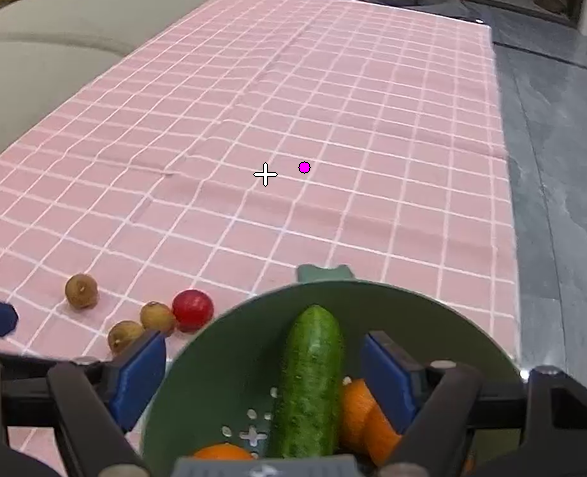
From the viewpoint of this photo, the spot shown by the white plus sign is 47.4 centimeters away.
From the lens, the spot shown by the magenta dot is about 48.5 centimeters away.
